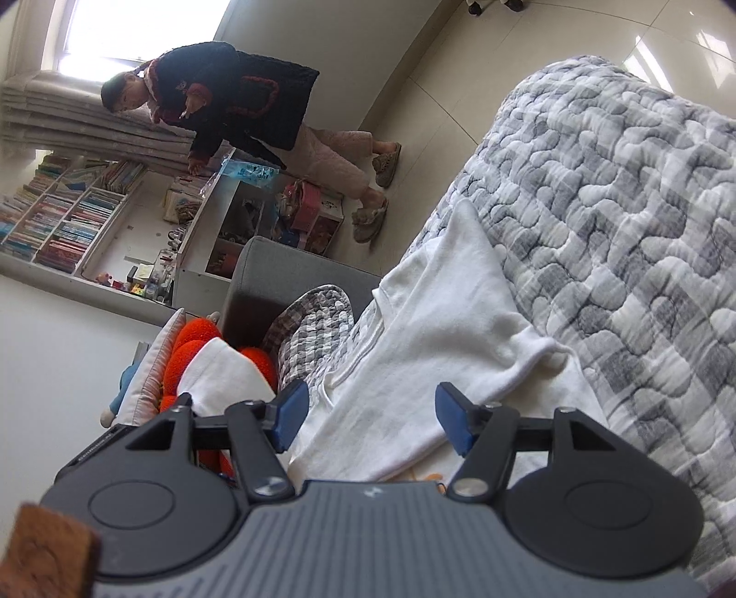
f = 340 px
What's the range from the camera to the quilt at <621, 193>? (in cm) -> Close to 12.6 cm.
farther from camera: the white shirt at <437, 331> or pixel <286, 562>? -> The white shirt at <437, 331> is further.
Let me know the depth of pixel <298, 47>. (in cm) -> 139.3 cm.
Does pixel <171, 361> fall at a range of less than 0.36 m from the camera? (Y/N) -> N
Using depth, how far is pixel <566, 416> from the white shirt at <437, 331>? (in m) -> About 0.131 m.
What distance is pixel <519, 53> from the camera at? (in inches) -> 31.0 in from the camera.
